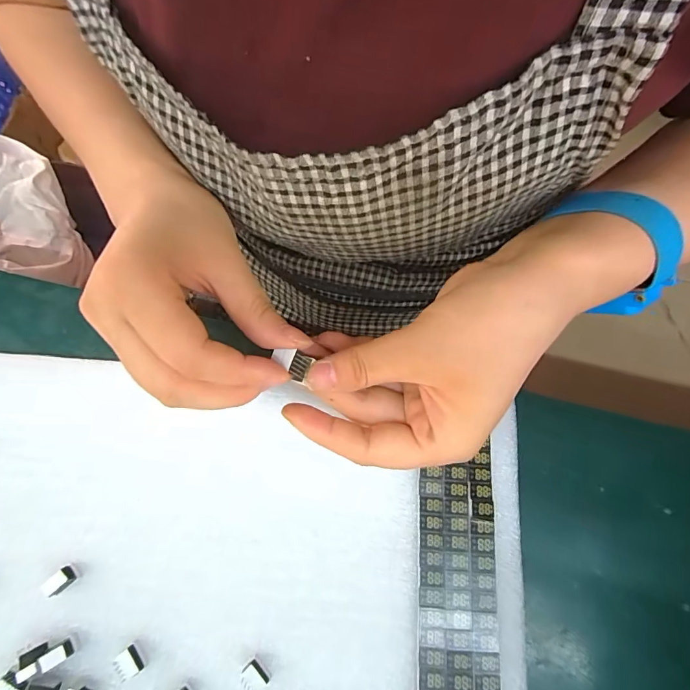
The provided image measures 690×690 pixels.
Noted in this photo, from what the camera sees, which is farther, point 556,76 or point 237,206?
point 237,206

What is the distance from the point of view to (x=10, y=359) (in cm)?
23.5

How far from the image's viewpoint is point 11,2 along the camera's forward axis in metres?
0.241

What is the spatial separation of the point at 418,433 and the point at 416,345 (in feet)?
0.124

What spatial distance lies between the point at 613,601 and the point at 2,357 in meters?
0.487

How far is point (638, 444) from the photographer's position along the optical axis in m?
0.376

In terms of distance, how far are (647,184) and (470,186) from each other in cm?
9.5

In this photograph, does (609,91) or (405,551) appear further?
(405,551)

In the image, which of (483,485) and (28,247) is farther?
(28,247)

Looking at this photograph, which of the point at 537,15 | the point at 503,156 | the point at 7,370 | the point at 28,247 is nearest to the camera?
the point at 537,15

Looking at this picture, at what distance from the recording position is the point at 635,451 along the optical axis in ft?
1.229

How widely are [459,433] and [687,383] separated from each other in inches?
42.77

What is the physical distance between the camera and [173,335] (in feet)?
0.493

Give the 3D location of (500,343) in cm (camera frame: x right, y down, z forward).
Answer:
(5.9, -0.1, 15.7)

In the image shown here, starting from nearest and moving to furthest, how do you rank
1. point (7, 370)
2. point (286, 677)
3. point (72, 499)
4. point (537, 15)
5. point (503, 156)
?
point (537, 15), point (503, 156), point (286, 677), point (72, 499), point (7, 370)

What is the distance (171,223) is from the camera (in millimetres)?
169

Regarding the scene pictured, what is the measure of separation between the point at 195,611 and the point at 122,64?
260mm

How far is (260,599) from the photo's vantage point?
7.79 inches

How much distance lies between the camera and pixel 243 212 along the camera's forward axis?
0.202 m

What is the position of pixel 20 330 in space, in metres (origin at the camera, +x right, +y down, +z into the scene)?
(-0.201, -0.009, 0.248)

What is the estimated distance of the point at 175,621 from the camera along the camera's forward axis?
0.194 meters

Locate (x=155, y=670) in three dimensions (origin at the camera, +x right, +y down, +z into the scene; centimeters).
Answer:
(-8.8, 15.1, 18.8)

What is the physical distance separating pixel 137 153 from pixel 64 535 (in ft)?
0.646
